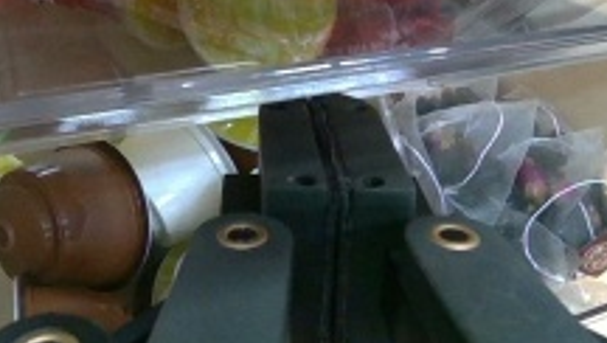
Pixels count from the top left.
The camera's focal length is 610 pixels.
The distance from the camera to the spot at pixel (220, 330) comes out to 6.2 centimetres.
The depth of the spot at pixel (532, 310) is 6.7 centimetres.
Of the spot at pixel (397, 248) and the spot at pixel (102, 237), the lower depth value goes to the spot at pixel (397, 248).
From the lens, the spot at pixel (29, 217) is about 17.2 centimetres away.
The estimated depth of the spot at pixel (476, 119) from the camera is 23.8 centimetres.
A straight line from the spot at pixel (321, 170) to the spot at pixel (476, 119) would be 16.1 centimetres long.
